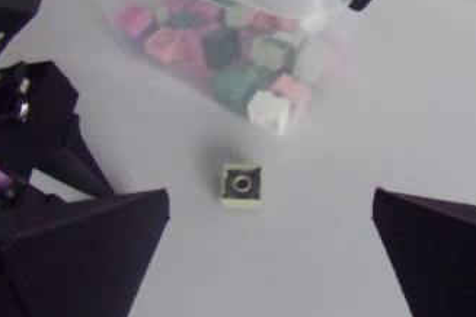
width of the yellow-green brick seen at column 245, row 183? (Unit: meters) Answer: 0.033 meters
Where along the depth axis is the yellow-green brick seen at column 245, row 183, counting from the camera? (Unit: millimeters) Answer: 259 millimeters
